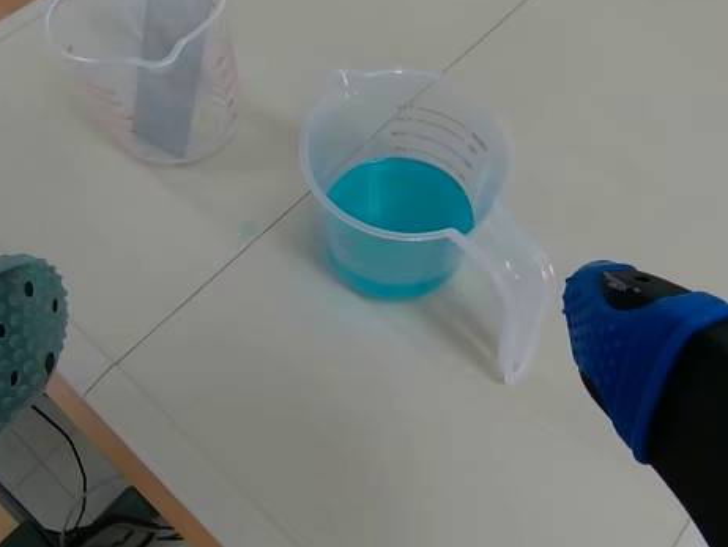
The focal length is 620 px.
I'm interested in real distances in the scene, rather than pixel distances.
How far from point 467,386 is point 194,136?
0.208 m

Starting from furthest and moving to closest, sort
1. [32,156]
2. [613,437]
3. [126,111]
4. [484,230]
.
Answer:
1. [32,156]
2. [126,111]
3. [613,437]
4. [484,230]

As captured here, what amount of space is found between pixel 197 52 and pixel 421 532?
0.254 meters

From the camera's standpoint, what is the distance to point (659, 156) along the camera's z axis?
38.3 centimetres

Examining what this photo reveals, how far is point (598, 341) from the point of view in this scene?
0.335 ft

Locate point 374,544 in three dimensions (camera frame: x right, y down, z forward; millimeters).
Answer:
(5, 121, 276)

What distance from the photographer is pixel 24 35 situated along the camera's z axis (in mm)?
431

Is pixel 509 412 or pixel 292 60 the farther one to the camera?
pixel 292 60

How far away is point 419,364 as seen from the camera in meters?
0.318

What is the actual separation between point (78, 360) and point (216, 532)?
115 mm

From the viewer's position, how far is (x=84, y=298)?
0.336 m

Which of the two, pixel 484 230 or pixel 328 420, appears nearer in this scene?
pixel 484 230

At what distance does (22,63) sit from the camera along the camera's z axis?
16.51 inches

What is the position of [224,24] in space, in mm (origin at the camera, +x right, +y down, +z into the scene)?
(-72, -129, 319)

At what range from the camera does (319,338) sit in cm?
32.5

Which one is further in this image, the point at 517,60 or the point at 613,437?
the point at 517,60

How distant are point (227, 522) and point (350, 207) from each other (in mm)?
162

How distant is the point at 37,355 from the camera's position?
0.104 meters

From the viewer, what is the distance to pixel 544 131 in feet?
1.291

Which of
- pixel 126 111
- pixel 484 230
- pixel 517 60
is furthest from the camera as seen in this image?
pixel 517 60

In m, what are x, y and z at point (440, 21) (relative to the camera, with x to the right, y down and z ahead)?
(0.055, -0.183, 0.443)

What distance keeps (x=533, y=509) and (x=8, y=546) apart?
38.9cm

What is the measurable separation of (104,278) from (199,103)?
110mm
